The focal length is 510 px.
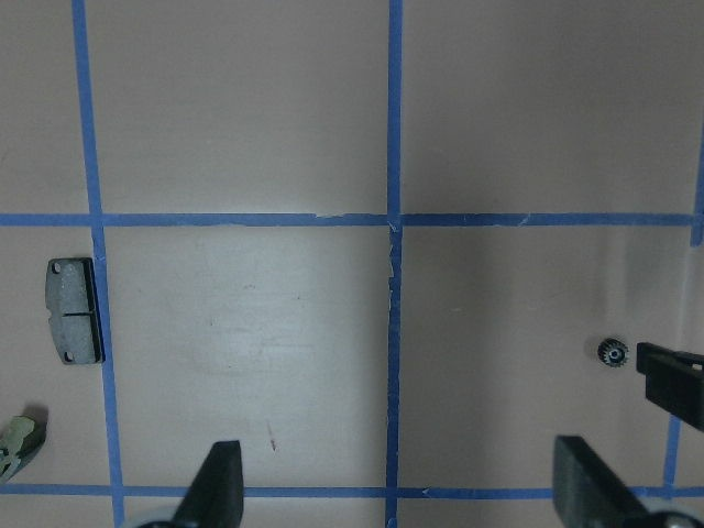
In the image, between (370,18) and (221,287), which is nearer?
(370,18)

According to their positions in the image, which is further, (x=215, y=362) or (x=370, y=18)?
(x=215, y=362)

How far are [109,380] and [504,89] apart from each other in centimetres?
40.0

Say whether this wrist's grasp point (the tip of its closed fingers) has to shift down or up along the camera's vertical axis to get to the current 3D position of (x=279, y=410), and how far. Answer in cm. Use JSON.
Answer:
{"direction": "down", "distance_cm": 6.6}

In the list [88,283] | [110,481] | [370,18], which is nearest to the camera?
[370,18]

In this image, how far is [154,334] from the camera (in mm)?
427

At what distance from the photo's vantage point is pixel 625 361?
16.57 inches

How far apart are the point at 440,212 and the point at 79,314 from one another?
0.997 feet

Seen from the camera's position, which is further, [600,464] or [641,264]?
[641,264]

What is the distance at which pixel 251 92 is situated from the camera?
1.295ft

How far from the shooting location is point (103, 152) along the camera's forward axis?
1.322 feet

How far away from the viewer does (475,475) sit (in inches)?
17.53

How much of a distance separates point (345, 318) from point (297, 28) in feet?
0.754

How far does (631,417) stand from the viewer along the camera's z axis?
435 millimetres

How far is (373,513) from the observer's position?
1.481 ft

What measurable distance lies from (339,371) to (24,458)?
0.269 m

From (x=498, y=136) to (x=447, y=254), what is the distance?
100mm

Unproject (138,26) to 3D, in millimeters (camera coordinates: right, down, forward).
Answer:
(-165, -182, 388)

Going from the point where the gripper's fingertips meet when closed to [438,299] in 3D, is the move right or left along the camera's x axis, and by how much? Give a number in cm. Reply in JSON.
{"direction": "right", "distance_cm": 5.6}

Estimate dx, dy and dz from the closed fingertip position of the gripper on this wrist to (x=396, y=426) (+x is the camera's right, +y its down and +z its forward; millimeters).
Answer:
(23, 80, 278)

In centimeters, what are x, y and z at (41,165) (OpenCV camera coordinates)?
(-24.9, -8.0, 40.5)

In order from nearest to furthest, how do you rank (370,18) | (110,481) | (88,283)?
1. (370,18)
2. (88,283)
3. (110,481)

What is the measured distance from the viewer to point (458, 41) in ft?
1.270

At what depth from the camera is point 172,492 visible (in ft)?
1.476

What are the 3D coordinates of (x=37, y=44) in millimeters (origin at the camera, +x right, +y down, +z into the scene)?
(-244, -170, 390)

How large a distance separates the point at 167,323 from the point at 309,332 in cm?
11.8

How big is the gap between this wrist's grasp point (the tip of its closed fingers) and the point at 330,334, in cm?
26.7
